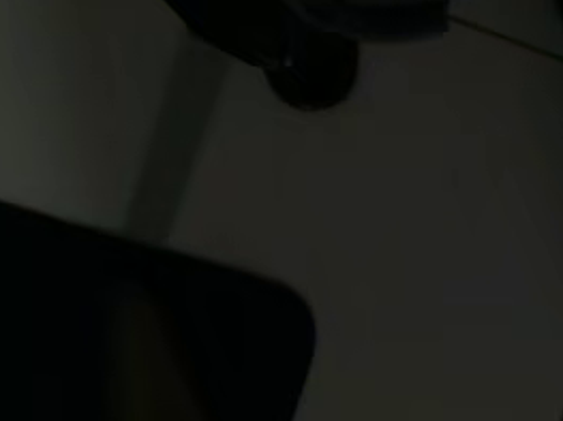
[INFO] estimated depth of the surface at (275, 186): 63 centimeters
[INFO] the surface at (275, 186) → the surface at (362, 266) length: 9 centimeters
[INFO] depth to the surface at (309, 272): 63 centimeters
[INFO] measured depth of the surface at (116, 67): 62 centimeters
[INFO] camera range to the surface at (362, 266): 63 centimeters
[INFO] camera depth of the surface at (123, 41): 62 centimeters
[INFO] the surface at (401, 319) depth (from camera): 63 centimeters
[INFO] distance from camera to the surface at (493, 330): 64 centimeters
